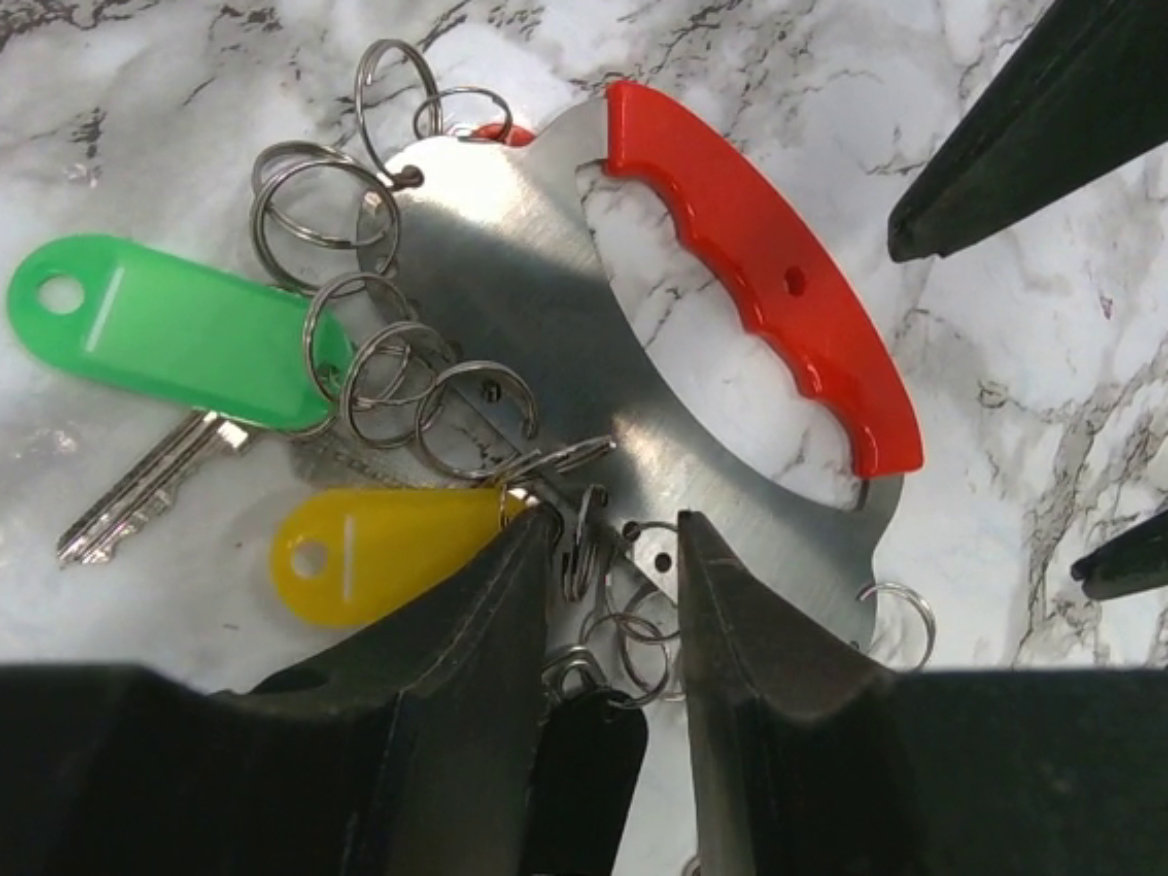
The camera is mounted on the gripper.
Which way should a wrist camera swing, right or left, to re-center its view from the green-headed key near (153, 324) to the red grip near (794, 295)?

right

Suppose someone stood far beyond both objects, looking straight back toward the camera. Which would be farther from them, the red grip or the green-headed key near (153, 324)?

the green-headed key

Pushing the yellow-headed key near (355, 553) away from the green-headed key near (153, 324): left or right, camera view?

right

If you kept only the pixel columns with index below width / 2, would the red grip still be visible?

no

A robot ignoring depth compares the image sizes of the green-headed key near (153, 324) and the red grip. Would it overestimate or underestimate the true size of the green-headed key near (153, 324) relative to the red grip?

overestimate

